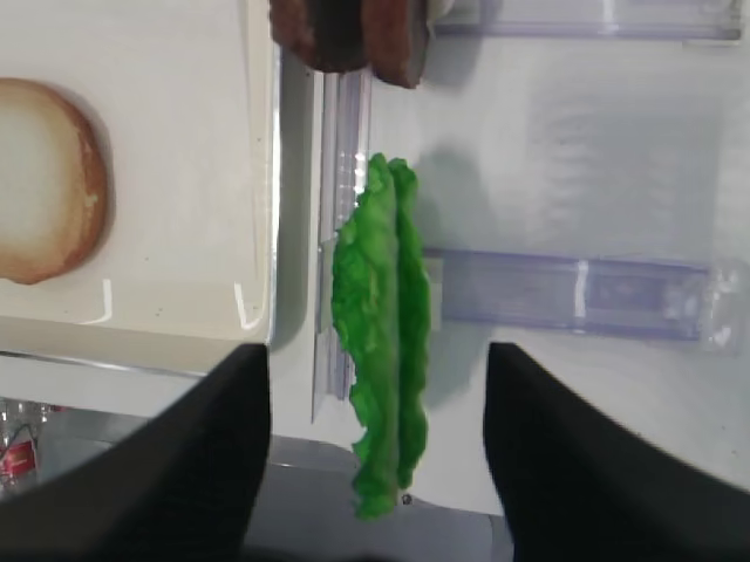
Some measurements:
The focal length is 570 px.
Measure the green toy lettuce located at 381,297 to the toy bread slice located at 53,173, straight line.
approx. 19.1 centimeters
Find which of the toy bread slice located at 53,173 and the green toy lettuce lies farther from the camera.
the toy bread slice
